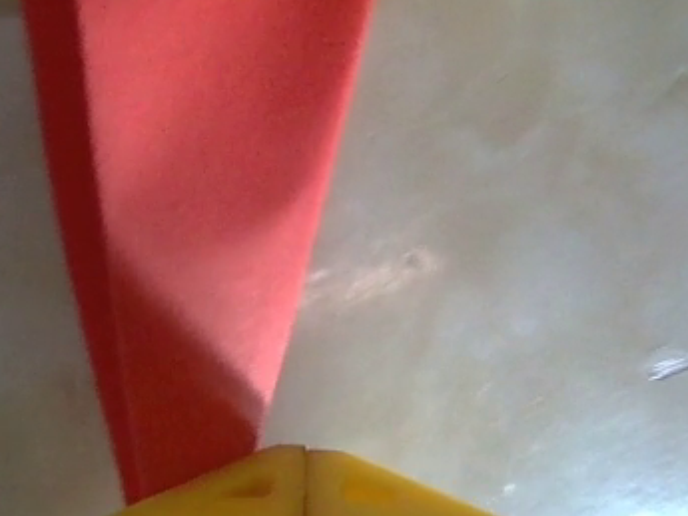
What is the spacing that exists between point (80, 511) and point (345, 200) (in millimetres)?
47

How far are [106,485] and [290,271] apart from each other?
0.108ft

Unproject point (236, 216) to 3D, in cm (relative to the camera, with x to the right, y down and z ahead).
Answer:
(-1.2, -0.5, 8.3)

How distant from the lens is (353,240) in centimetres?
9.4

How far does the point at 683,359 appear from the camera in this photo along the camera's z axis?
0.13 meters

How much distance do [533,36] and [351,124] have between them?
0.084ft

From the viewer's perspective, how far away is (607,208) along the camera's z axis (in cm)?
11.0

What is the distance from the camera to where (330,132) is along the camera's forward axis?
85 mm

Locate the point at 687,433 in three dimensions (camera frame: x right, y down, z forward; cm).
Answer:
(5.7, 2.9, 13.6)

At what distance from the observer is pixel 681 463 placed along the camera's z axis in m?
0.14

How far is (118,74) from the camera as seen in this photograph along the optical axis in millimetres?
73

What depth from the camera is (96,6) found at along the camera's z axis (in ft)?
0.23

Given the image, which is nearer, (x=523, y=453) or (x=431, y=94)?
(x=431, y=94)

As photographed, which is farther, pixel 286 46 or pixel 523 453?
pixel 523 453

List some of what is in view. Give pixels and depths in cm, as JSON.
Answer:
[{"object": "red paper", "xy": [194, 78], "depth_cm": 7.6}]

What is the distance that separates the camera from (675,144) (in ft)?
0.36

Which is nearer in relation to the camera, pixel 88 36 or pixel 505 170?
pixel 88 36
